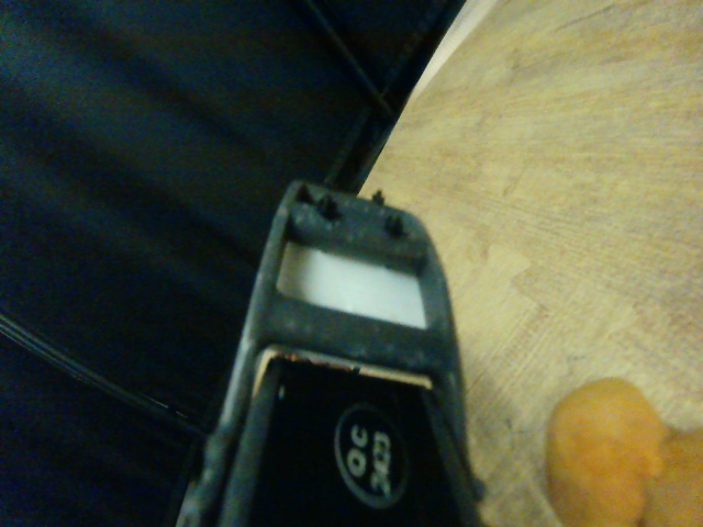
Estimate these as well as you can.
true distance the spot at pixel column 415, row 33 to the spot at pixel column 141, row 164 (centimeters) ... 48.1
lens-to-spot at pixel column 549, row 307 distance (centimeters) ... 18.6
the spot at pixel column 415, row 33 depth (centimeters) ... 53.5
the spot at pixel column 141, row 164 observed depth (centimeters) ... 51.7
